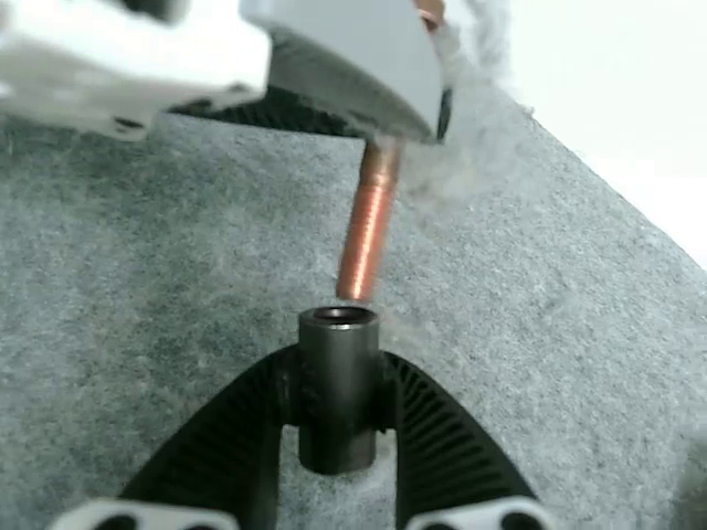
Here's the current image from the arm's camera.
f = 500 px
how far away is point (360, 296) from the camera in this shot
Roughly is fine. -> Roughly 11 cm.
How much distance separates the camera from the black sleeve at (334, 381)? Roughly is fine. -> Roughly 11 cm.
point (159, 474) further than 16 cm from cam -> No.
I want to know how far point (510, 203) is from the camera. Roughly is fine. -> Roughly 35 cm.
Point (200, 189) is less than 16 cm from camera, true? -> No.
